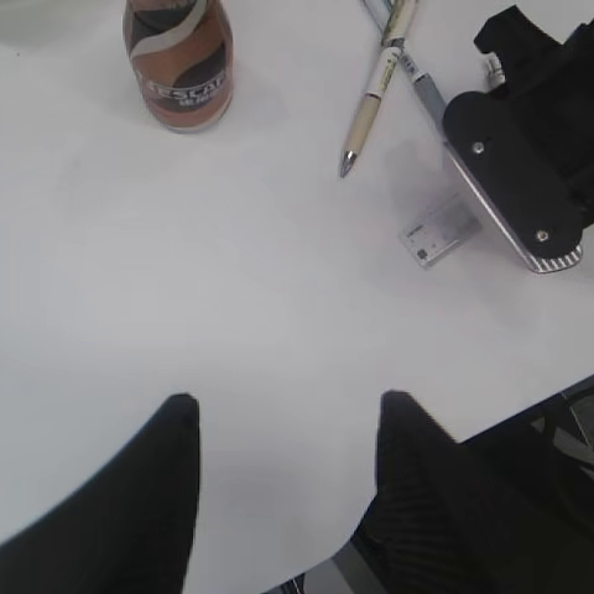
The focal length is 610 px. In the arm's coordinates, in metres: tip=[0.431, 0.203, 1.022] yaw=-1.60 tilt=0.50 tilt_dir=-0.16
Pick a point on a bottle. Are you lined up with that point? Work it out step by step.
Bottle: pixel (180, 40)
Where the gripper would land: (251, 378)
Error right in the picture ≈ -0.041 m
Error up in the picture ≈ 0.166 m
Picture right, in the arm's axes = (cos(yaw), sin(yaw)) = (cos(-1.60), sin(-1.60)) = (-0.029, -1.000)
Picture up, in the arm's axes = (-sin(yaw), cos(yaw)) = (1.000, -0.029)
Move = error right × picture right + error up × picture up = -0.041 × (-0.029, -1.000) + 0.166 × (1.000, -0.029) = (0.167, 0.036) m
Target = tip + move = (0.431, 0.203) + (0.167, 0.036) = (0.598, 0.239) m
Length of the move = √(0.167² + 0.036²) = 0.171 m
Lined up (within 0.02 m)? 0.171 ≥ 0.02, so no
